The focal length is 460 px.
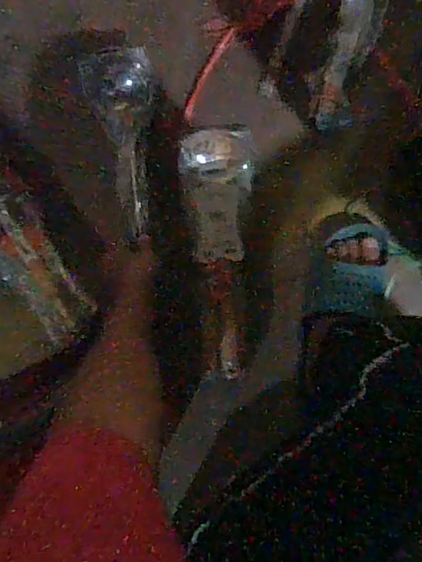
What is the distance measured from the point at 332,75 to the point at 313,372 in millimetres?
427

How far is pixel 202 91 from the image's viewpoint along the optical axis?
69.6cm

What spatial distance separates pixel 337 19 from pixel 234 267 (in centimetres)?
37.4

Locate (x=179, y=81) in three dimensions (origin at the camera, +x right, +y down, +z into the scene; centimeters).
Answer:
(-3.9, -30.4, 69.1)

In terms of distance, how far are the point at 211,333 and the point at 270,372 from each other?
0.104 m

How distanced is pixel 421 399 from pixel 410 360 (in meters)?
0.055

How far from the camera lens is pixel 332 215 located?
26.32 inches

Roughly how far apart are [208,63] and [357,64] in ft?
0.731

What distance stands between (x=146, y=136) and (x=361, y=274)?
0.377 metres

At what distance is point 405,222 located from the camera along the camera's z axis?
631mm

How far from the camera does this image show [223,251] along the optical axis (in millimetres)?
677

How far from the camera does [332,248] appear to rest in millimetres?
661

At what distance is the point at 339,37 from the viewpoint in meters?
0.615

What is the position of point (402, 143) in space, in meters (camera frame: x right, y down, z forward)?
(0.279, -0.199, 0.624)

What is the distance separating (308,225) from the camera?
675mm

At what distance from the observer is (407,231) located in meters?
0.632

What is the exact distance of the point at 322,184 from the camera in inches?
26.41

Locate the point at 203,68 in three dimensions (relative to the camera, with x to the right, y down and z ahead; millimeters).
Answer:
(-4, -327, 693)
